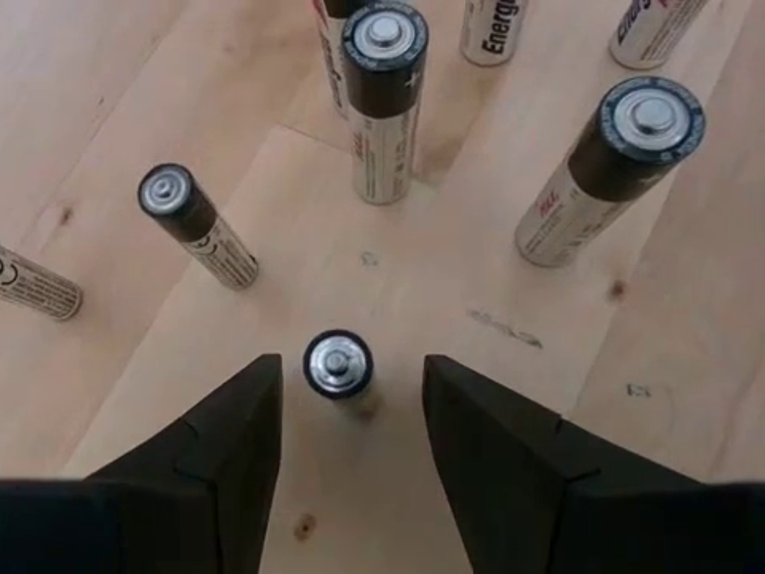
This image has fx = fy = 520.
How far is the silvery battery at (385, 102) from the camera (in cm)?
9.0
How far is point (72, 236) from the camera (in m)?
0.141
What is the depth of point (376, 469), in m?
0.112
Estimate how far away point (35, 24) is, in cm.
16.8
